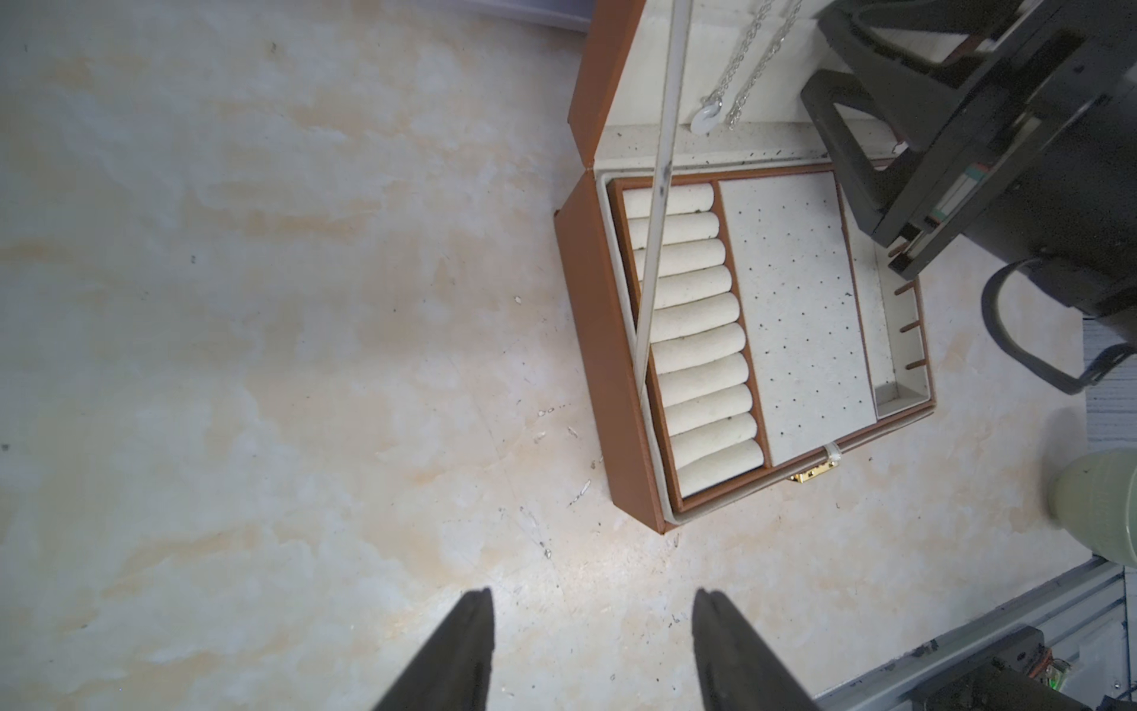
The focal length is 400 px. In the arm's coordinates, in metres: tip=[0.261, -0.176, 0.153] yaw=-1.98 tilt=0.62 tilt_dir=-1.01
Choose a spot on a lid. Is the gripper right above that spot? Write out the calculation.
Lid: pixel (771, 107)
Where the gripper would land: (488, 480)
Gap right in the image ≈ 0.126 m
Gap up in the image ≈ 0.181 m
Image right, in the arm's axes = (cos(yaw), sin(yaw)) = (cos(-1.98), sin(-1.98)) = (-0.398, -0.917)
Image up, in the arm's axes = (-sin(yaw), cos(yaw)) = (0.917, -0.398)
Move = gap right × image right + gap up × image up = 0.126 × (-0.398, -0.917) + 0.181 × (0.917, -0.398) = (0.116, -0.188) m
Goal = tip + move = (0.261, -0.176) + (0.116, -0.188) = (0.377, -0.364) m
Length of the move = √(0.116² + (-0.188)²) = 0.221 m
Lined up (within 0.02 m)? 0.221 ≥ 0.02, so no
